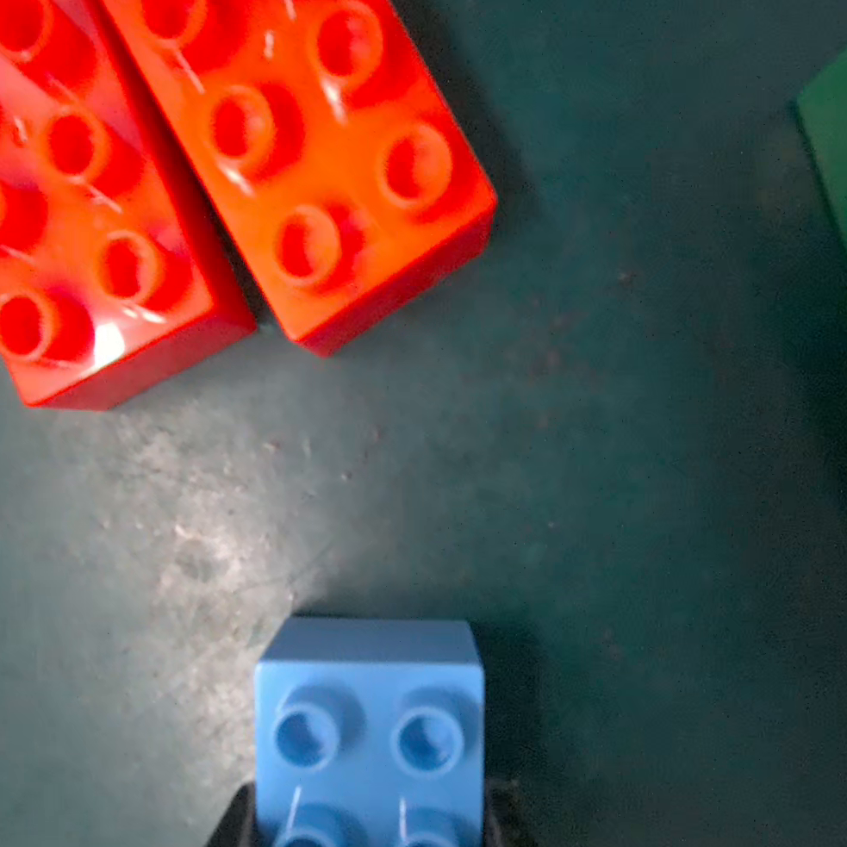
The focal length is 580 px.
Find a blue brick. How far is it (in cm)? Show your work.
Pixel: (367, 691)
Edge pixels: (257, 817), (481, 817)
Span in pixels = 481 − 257 = 224 px
Real span ≈ 3.0 cm
Distance from the camera = focal length × real span ÷ span in pixels = 580 × 3.0 ÷ 224 = 7.8 cm
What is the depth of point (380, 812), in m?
0.078
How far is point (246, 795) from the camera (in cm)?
8.8
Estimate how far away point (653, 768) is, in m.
0.100
